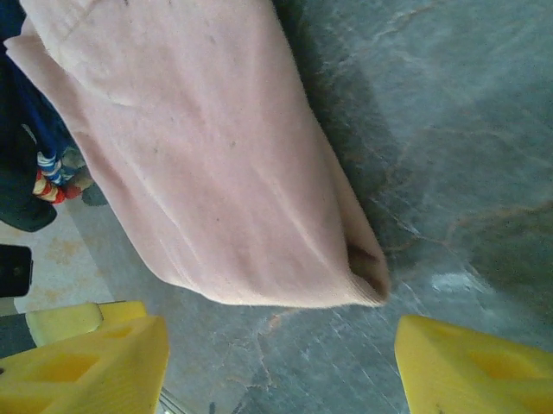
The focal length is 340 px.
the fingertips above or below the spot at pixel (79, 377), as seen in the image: Above
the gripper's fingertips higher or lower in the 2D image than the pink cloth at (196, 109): Lower
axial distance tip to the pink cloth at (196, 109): 75 mm
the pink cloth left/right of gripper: Left
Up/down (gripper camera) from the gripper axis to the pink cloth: Up
